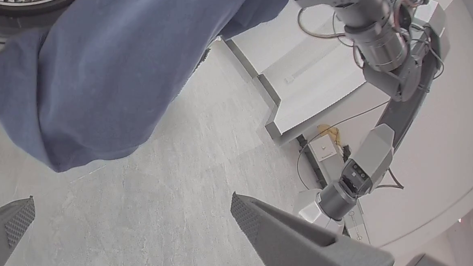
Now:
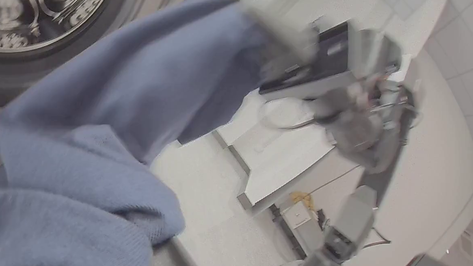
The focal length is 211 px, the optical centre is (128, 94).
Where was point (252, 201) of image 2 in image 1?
[280, 130]
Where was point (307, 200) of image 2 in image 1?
[334, 134]
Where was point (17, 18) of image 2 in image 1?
out of view
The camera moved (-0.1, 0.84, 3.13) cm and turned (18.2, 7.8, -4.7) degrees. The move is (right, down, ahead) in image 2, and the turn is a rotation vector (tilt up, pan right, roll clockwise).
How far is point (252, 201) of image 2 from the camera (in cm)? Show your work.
In image 1: (280, 130)
Lens distortion: too large to triangulate
Estimated depth: about 149.9 cm
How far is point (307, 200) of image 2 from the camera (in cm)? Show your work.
In image 1: (334, 134)
Lens distortion: too large to triangulate
Estimated depth: about 175.9 cm
